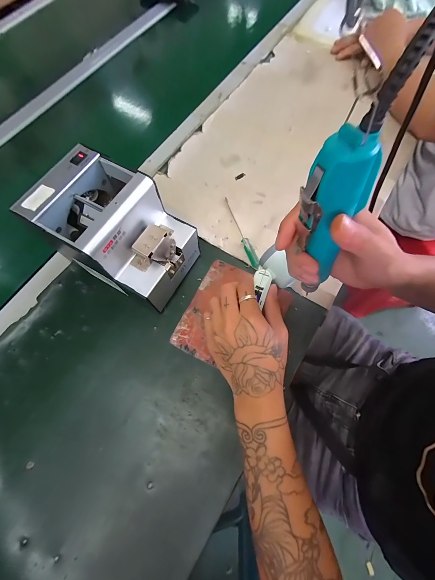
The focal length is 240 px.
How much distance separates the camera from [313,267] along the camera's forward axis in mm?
239

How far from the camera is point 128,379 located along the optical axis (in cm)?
36.1

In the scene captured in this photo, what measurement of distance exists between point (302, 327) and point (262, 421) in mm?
173

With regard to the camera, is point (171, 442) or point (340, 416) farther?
point (340, 416)

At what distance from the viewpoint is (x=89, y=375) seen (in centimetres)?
36.5

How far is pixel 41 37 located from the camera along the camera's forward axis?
1.242 meters

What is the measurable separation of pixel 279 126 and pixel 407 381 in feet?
1.799

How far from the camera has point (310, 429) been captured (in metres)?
0.458

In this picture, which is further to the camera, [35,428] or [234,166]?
[234,166]

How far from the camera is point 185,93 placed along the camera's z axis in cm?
172.5

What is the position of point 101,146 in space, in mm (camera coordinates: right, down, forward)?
(-828, -1022, 1754)

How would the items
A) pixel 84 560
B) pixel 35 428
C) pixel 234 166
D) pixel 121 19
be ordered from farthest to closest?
pixel 121 19 > pixel 234 166 > pixel 35 428 > pixel 84 560

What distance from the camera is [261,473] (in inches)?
9.83

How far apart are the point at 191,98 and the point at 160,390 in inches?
80.72

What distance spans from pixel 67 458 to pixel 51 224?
1.012 feet

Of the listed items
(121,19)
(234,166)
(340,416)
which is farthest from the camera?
(121,19)

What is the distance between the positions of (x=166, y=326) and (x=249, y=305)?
16.5 centimetres

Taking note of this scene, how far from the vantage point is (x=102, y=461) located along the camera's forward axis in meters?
0.332

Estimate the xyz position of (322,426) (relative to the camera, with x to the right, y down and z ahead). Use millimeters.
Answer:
(190, 246, 436)

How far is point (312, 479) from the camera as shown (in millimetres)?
427

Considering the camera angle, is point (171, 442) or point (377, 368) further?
point (377, 368)

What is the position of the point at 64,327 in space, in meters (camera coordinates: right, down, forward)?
(-0.244, 0.059, 0.394)

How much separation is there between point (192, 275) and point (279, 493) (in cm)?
30.7
